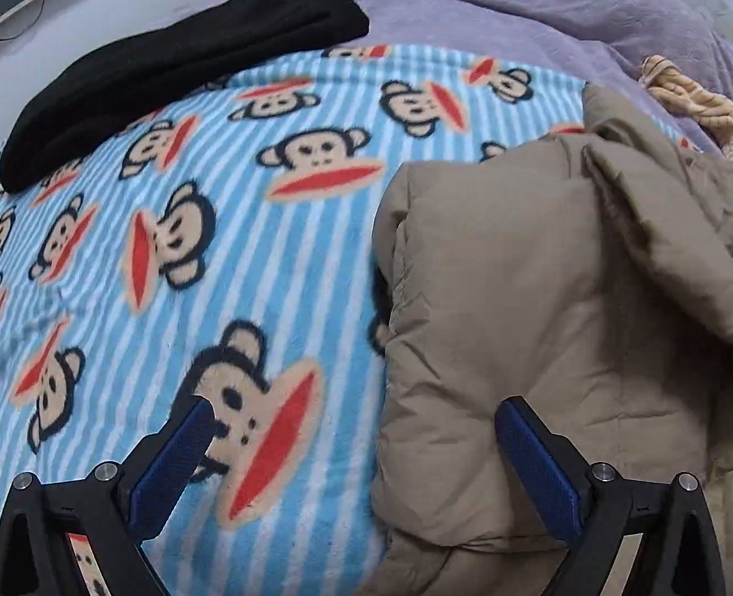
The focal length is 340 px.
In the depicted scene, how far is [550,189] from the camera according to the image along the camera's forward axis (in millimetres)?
137

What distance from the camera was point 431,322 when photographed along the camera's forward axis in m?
0.11

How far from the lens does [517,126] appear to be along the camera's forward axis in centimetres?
24.3

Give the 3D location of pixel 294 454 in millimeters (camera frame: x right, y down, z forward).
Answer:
(-29, 64, 129)

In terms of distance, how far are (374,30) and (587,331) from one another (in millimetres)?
461

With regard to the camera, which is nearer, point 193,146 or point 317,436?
point 317,436

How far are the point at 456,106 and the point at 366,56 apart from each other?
11.2 cm

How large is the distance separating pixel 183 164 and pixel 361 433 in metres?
0.21

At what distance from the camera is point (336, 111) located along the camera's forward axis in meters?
0.24

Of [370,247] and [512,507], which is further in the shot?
[370,247]

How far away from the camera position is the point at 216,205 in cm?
18.3

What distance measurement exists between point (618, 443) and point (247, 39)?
1.421 ft

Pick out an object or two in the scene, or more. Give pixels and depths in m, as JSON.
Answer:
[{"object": "black folded garment", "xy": [172, 68], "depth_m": 0.250}, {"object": "monkey-print blanket", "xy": [155, 253], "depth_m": 0.171}, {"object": "jacket", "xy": [563, 321], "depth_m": 0.119}]

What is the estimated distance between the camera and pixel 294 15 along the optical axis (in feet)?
0.93

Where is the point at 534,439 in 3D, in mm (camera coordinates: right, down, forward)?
(47, 39, 82)

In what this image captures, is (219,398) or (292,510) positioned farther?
(219,398)

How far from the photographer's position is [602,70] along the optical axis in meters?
0.36

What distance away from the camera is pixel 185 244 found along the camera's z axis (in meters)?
0.17
